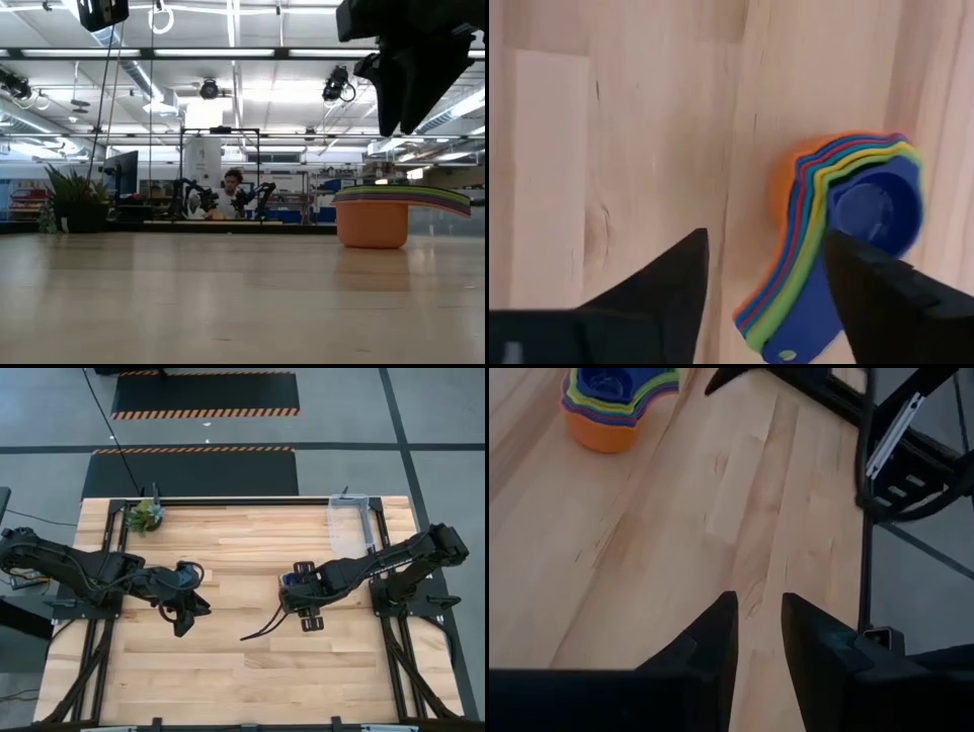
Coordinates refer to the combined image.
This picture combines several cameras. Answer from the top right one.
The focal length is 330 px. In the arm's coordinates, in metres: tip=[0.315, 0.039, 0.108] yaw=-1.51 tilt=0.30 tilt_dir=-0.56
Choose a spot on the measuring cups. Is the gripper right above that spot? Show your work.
Measuring cups: at (853, 218)
Where the gripper would land: (723, 190)
Offset right in the image: about 0.062 m
Offset up in the image: about -0.008 m
Image right, in the arm's axes = (cos(yaw), sin(yaw)) = (cos(-1.51), sin(-1.51)) = (0.061, -0.998)
Image up, in the arm's axes = (-sin(yaw), cos(yaw)) = (0.998, 0.061)
Move = offset right * image right + offset up * image up = 0.062 * (0.061, -0.998) + (-0.008) * (0.998, 0.061) = (-0.004, -0.062) m
New position = tip + move = (0.315, 0.039) + (-0.004, -0.062) = (0.311, -0.023) m
Length of the move = sqrt((-0.004)^2 + (-0.062)^2) = 0.062 m
Lined up (within 0.02 m)? 0.062 >= 0.02, so no
